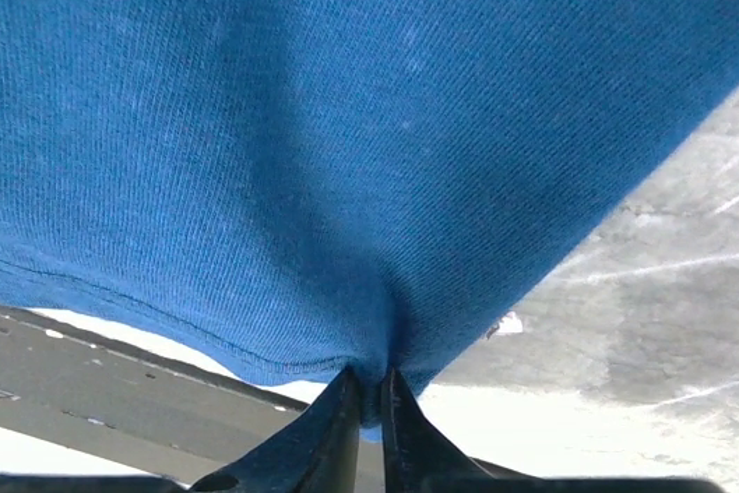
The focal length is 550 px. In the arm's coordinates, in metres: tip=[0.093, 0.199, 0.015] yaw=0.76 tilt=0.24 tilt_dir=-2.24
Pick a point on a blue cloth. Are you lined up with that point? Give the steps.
Blue cloth: at (302, 180)
Where the gripper would land: (370, 382)
Gap right in the picture ≈ -0.012 m
Gap up in the picture ≈ 0.065 m
Picture right, in the arm's axes = (cos(yaw), sin(yaw)) = (cos(0.76), sin(0.76)) = (0.725, 0.689)
Picture up, in the arm's axes = (-sin(yaw), cos(yaw)) = (-0.689, 0.725)
Move = gap right × picture right + gap up × picture up = -0.012 × (0.725, 0.689) + 0.065 × (-0.689, 0.725) = (-0.053, 0.039) m
Target = tip + move = (0.093, 0.199) + (-0.053, 0.039) = (0.040, 0.238) m
Length of the move = √((-0.053)² + 0.039²) = 0.066 m
Lined up (within 0.02 m)? 0.066 ≥ 0.02, so no
